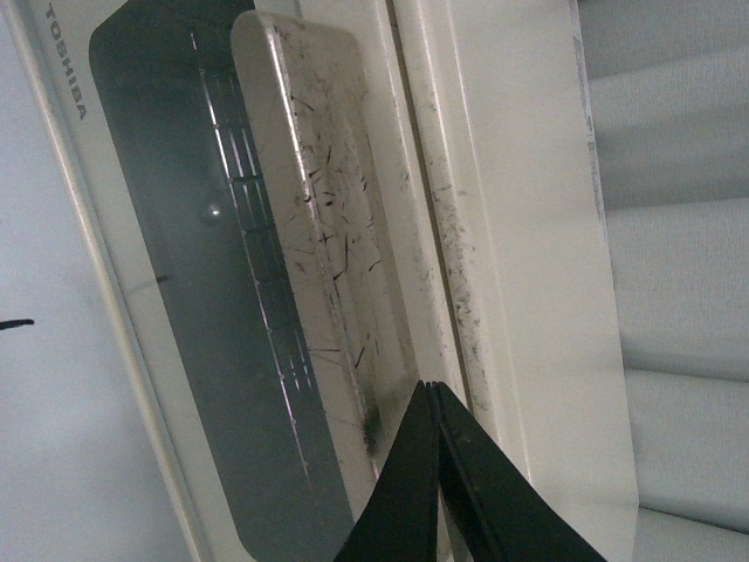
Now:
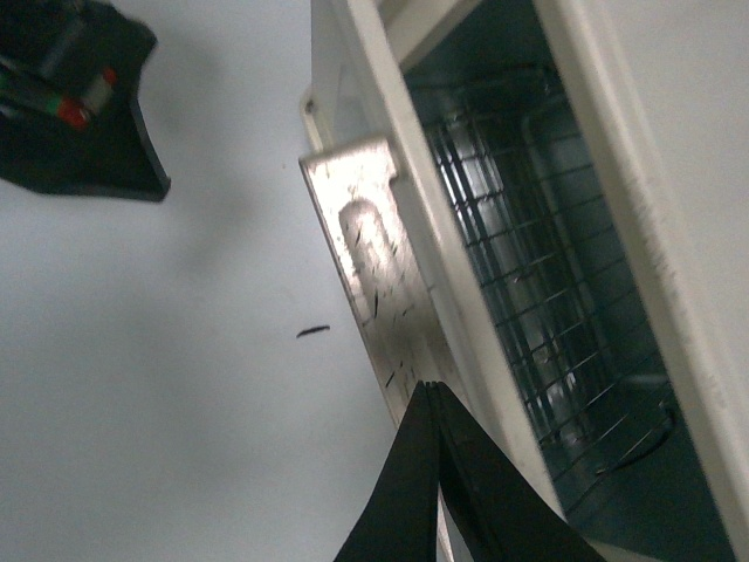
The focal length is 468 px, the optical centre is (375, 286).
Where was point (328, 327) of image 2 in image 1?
[31, 322]
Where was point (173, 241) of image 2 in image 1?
out of view
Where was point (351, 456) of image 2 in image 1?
[52, 501]
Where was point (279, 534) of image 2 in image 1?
out of view
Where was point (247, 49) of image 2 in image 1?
out of view
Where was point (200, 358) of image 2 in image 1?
out of view
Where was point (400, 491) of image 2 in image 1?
on the gripper
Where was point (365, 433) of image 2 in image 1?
[80, 467]
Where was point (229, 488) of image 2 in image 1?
out of view
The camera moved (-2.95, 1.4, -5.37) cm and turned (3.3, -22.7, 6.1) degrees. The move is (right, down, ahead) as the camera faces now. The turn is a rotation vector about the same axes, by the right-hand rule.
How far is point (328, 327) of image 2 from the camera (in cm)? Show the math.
Match in image 1: (31, 322)
Lens distortion: small
Without the rotation = (31, 322) rotated by (-3.3, 22.7, -6.1) degrees = (266, 363)
Disparity in x = 266 - 328 = -62 px
Pixels from centre = 266 - 375 = -109 px
Depth = (focal length * move right - pixels from centre * move ahead) / disparity = (468 * (-2.95) - (-109) * (-5.37)) / (-62) = (-1380.6 - 585.33) / (-62) = -1965.93 / (-62) = 31.7 cm
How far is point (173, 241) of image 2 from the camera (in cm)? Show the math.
Match in image 1: out of view, so can't triangulate
Depth by eye ~ 26.8 cm
